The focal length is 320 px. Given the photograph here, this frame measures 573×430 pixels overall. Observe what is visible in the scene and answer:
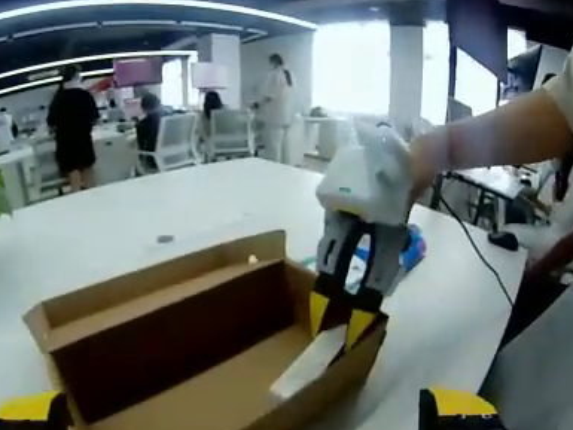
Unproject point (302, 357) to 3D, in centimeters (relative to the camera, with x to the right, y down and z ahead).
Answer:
(1.8, 13.4, 27.6)

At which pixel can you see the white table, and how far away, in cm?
(128, 222), 69.0 cm

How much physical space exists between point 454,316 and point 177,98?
256.13 inches

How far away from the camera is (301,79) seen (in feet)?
18.406

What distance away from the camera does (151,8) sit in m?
3.963

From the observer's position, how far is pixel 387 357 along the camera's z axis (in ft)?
1.135

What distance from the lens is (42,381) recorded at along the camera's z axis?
24.5 centimetres

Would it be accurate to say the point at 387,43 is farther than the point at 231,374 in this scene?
Yes

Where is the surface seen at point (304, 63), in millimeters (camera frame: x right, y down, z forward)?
(413, -2905, 5531)

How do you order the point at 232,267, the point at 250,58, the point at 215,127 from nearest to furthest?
1. the point at 232,267
2. the point at 215,127
3. the point at 250,58

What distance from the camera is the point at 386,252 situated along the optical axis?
276 mm

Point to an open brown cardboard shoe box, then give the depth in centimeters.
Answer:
(203,392), 27.9 centimeters

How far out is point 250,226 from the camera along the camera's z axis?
694mm

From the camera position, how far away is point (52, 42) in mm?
3912

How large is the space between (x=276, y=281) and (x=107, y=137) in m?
2.948

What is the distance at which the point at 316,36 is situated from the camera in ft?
17.327

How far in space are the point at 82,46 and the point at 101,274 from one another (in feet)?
21.623

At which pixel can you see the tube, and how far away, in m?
(307, 366), 0.267 m

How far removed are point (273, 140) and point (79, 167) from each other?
222.4 cm

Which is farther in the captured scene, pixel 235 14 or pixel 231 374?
pixel 235 14
